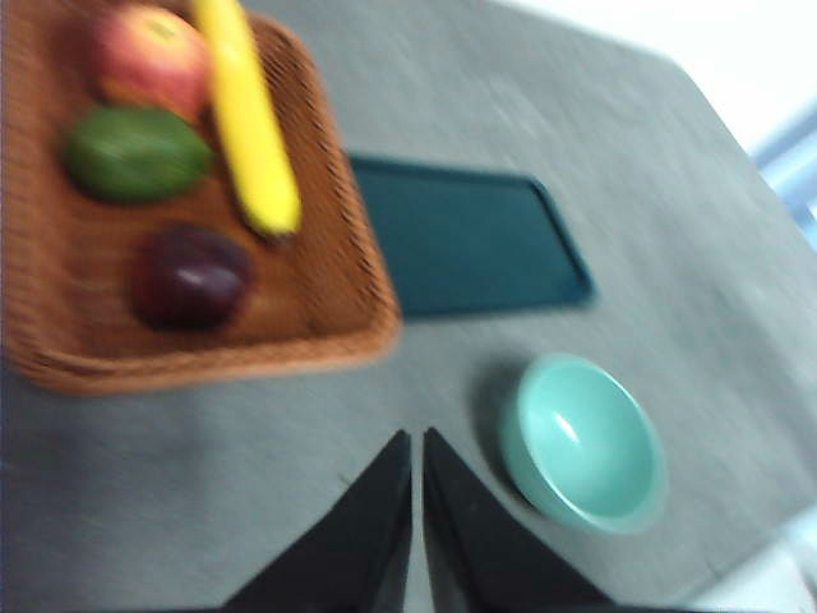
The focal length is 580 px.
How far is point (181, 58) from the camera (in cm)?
35.8
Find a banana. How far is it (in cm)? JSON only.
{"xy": [253, 146], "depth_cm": 38.3}
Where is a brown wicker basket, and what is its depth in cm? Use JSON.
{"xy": [322, 307], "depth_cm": 37.7}
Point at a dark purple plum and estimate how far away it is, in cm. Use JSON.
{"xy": [192, 273], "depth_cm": 29.6}
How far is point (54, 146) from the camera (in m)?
0.332
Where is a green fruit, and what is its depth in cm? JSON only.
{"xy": [129, 153], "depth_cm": 32.5}
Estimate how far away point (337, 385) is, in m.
0.380
